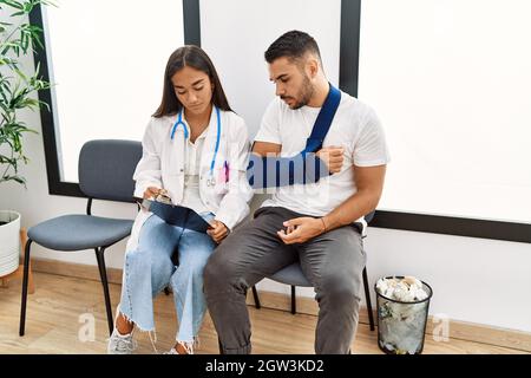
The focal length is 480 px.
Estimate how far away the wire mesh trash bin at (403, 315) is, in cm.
193.5
